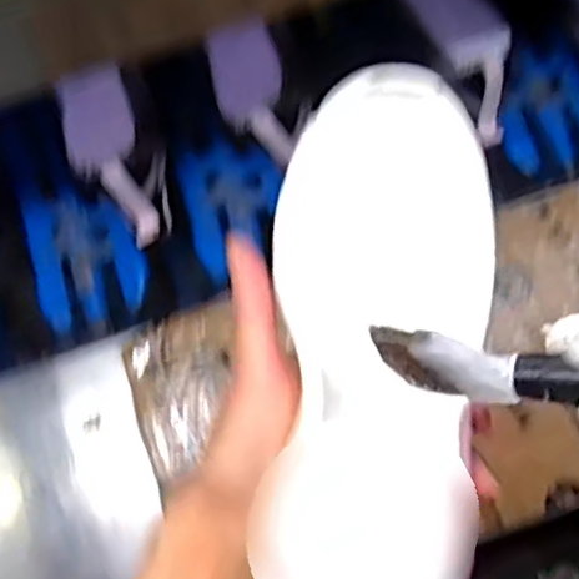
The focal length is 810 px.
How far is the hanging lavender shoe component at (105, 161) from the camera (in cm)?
63.0
